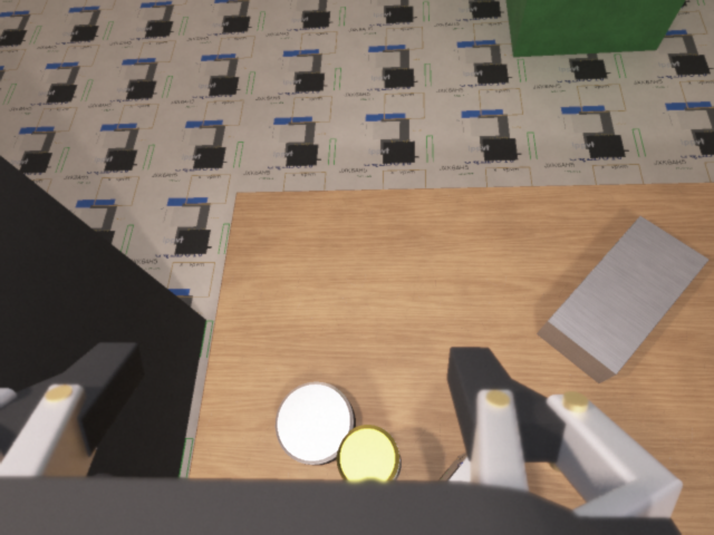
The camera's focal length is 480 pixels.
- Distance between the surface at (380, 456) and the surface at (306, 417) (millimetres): 137
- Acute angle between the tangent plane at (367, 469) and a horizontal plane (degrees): 0
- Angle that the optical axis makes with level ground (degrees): 65
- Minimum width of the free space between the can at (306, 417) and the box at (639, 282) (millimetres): 229
